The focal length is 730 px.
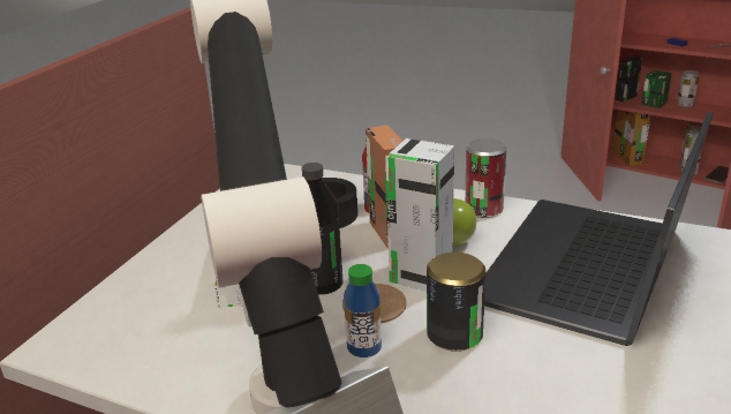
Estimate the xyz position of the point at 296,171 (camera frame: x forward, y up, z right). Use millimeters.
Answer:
(1446, 72, -137)

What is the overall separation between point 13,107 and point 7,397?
0.455 metres

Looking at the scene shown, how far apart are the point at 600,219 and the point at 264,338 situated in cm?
83.4

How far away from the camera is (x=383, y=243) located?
1.190 meters

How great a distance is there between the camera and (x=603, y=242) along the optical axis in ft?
3.751

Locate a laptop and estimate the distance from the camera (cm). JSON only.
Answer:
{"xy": [587, 264], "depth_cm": 109.4}

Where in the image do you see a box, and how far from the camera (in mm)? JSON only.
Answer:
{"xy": [419, 209], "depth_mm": 1007}

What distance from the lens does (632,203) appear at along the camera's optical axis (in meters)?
2.755

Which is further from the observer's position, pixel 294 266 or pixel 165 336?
pixel 165 336

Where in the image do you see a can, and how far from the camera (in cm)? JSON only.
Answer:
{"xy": [456, 301], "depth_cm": 90.8}

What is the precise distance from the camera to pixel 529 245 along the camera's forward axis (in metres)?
1.147

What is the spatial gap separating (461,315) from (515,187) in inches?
80.96

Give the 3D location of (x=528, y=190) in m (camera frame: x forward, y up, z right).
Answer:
(2.877, 0.063, 0.636)

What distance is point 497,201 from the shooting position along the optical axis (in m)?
1.237

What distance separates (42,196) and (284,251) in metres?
0.765

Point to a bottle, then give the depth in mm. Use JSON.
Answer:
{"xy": [362, 313], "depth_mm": 911}

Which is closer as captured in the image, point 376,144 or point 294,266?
point 294,266

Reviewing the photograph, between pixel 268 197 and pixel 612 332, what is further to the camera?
pixel 612 332

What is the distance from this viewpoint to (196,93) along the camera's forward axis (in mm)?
1451

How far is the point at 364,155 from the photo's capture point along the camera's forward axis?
123.5cm

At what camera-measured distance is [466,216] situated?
44.77 inches
